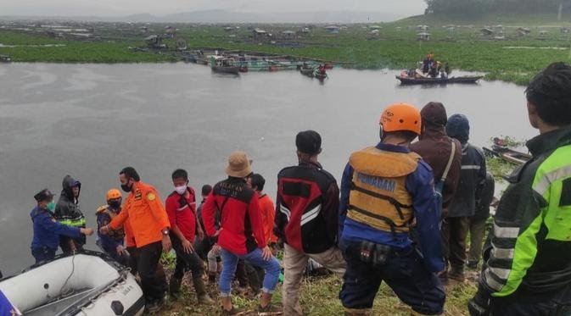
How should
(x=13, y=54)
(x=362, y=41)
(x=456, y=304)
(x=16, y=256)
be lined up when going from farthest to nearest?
(x=362, y=41) → (x=13, y=54) → (x=16, y=256) → (x=456, y=304)

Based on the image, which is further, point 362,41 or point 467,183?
point 362,41

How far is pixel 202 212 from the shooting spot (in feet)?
15.4

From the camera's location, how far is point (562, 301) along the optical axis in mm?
2350

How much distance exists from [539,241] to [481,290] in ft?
1.41

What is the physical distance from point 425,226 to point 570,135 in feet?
3.26

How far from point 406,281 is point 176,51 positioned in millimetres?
55778

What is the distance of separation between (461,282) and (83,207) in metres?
8.31

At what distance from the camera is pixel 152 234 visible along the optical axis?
4.96 meters

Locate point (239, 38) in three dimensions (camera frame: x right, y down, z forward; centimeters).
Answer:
(-827, -2160, 7906)

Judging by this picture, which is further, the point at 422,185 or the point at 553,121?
the point at 422,185

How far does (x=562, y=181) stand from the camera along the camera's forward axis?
2.13 meters

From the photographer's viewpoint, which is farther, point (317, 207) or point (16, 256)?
point (16, 256)

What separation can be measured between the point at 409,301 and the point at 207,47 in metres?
59.7

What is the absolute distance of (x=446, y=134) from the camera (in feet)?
14.6

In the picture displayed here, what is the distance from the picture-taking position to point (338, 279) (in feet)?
18.5

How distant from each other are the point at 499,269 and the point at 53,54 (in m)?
51.4

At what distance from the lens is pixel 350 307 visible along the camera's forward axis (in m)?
3.24

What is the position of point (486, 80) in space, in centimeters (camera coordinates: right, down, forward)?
(1425, -547, 3105)

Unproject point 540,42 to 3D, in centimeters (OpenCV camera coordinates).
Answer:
(3376, -1526, 5791)

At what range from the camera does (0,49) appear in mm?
49312

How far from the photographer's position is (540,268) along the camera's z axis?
7.58ft

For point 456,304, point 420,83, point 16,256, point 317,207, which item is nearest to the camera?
point 317,207
